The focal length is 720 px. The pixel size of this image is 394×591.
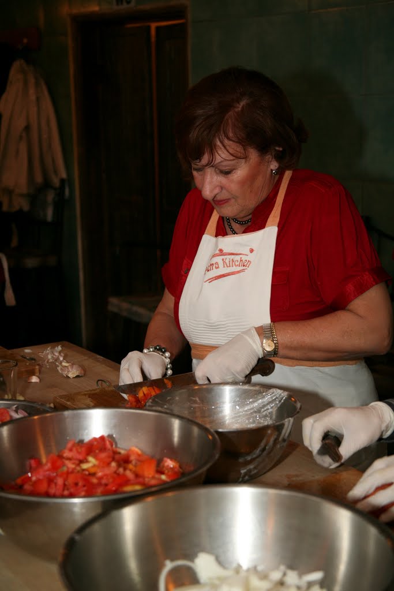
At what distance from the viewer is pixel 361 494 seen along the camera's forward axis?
127 centimetres

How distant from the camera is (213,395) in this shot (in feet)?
5.12

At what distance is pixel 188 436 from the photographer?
133 cm

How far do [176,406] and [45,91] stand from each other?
4.56m

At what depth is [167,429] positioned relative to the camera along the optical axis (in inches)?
54.4

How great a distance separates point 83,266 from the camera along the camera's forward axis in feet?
18.7

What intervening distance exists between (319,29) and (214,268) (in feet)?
6.88

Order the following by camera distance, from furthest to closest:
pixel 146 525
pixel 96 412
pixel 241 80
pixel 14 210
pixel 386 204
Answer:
1. pixel 14 210
2. pixel 386 204
3. pixel 241 80
4. pixel 96 412
5. pixel 146 525

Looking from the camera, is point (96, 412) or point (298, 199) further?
point (298, 199)

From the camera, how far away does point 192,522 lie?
1.09 m

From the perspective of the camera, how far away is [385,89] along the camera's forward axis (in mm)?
3492

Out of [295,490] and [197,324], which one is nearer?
[295,490]

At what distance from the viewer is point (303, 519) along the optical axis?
3.51 feet

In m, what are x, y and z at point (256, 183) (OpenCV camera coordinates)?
(0.17, -0.32, 2.05)

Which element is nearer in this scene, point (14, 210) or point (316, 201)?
point (316, 201)

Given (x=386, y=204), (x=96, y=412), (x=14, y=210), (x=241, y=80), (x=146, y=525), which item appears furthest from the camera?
(x=14, y=210)

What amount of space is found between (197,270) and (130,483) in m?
1.09

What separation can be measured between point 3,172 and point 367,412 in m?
4.73

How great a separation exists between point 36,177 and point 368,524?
16.3 feet

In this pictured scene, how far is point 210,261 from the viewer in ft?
7.23

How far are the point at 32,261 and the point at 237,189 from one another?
386cm

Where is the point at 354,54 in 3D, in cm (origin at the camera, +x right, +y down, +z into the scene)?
(79, -120, 359)

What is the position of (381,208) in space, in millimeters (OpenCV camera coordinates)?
(919, -432, 3586)
